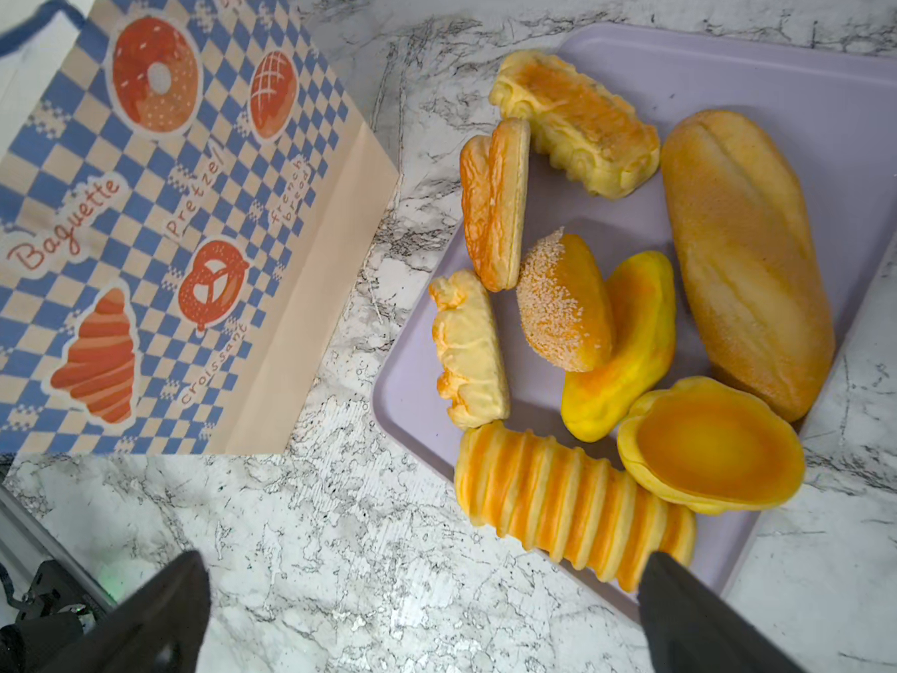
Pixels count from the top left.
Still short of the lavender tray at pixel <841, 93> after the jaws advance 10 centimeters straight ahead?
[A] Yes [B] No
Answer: [A]
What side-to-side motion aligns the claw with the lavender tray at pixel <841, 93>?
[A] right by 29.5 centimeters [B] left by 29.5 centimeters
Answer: [A]
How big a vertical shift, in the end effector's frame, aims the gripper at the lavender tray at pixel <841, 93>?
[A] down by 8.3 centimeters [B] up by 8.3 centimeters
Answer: [B]
